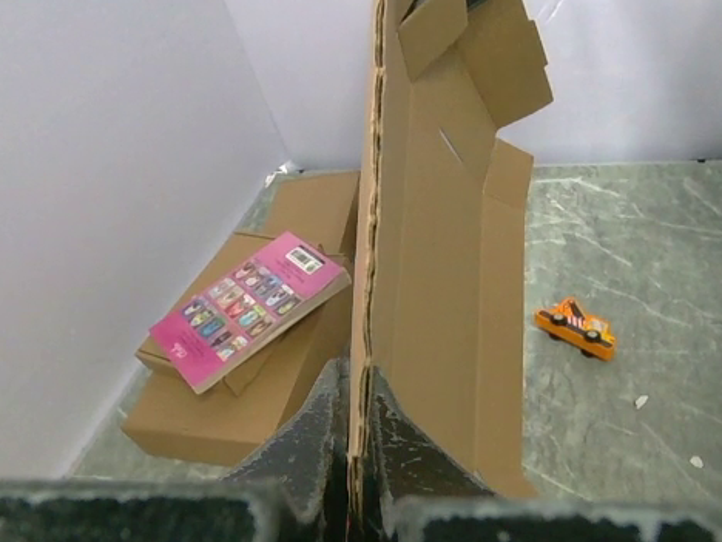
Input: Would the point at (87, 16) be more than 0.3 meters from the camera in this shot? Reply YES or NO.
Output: YES
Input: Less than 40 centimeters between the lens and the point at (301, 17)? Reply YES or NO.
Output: NO
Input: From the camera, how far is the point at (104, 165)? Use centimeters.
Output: 73.3 centimeters
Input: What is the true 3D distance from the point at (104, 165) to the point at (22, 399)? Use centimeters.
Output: 28.6 centimeters
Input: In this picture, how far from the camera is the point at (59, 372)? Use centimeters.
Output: 69.8 centimeters
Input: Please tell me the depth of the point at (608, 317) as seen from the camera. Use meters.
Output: 0.632 meters
